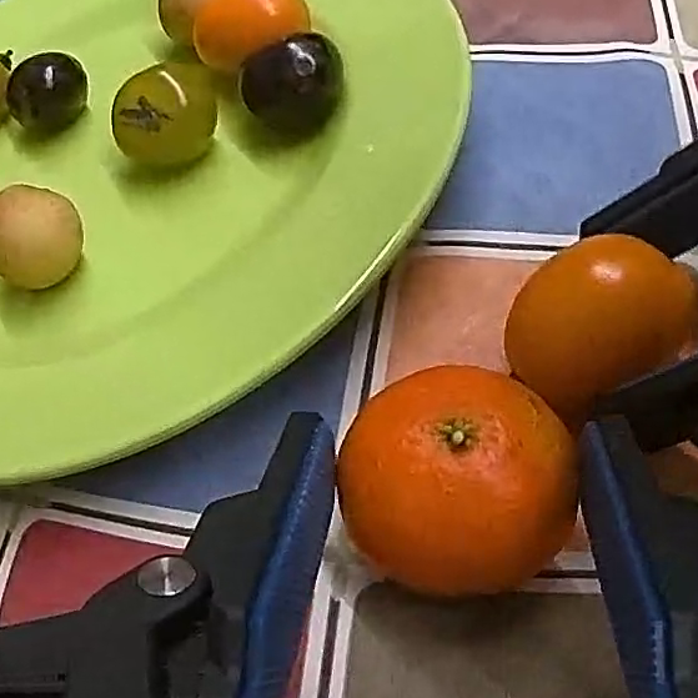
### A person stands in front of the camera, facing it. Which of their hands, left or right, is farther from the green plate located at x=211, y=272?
left

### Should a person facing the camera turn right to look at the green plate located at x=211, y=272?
yes

